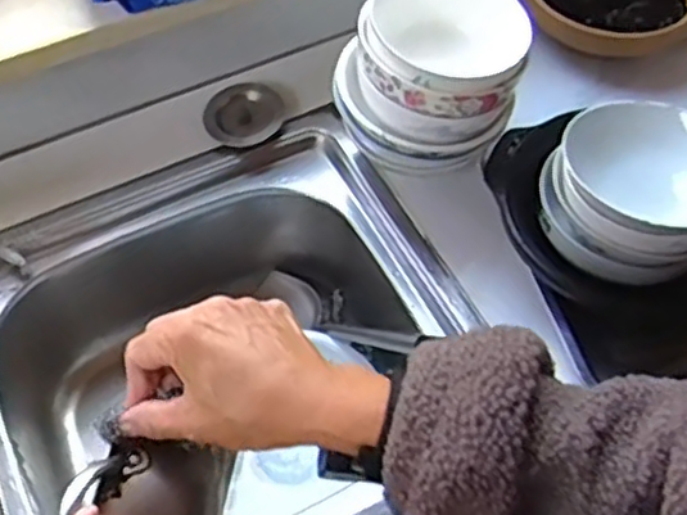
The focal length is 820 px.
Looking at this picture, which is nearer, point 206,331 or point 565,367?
point 206,331

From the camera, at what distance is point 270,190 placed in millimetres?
870

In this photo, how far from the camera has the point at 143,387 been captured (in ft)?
1.506

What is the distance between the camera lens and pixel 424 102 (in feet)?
2.357

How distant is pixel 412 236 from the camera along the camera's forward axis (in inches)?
32.65

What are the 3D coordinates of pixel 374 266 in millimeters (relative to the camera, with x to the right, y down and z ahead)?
(32, 10, 860)

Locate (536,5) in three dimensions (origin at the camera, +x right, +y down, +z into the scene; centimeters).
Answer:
(21.4, -27.9, 92.1)

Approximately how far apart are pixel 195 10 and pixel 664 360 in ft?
1.808

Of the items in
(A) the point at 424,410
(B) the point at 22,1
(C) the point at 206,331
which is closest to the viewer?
(A) the point at 424,410

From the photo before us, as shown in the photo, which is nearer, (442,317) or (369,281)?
(442,317)

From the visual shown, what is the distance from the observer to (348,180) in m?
0.880

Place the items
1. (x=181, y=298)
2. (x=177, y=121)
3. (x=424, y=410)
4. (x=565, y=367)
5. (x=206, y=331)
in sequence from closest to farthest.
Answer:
(x=424, y=410)
(x=206, y=331)
(x=565, y=367)
(x=177, y=121)
(x=181, y=298)

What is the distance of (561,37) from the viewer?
0.927 meters

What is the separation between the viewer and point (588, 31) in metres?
0.901

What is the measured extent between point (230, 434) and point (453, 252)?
44.1 cm

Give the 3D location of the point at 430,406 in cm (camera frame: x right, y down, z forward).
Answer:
(4.0, 6.9, 37.8)

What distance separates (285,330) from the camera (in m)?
0.448

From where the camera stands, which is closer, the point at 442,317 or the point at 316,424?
the point at 316,424

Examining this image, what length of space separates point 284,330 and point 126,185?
478mm

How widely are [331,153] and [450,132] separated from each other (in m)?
0.182

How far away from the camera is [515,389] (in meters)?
0.373

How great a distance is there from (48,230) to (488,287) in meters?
0.451

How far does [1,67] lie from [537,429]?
2.008 feet
